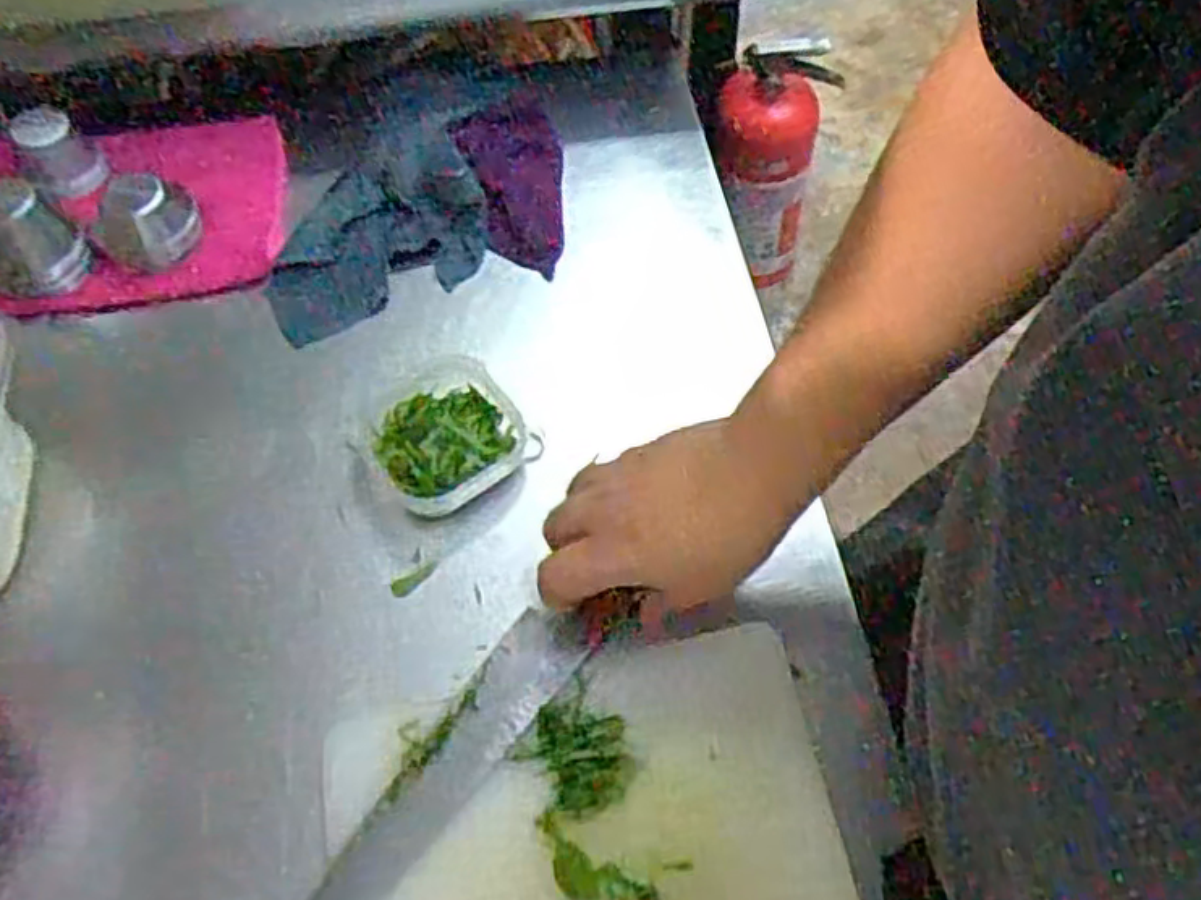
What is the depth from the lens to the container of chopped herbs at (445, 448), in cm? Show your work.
Opposite edges: (384, 486), (503, 390)
True span across the line of sight ≈ 9.1 cm
Span in the image = √((503 − 384)² + (486 − 390)²) = 153 px
Focal length ≈ 1010 px
Depth = focal length × true span / span in the image = 1010 × 9.1 / 153 = 60.1 cm
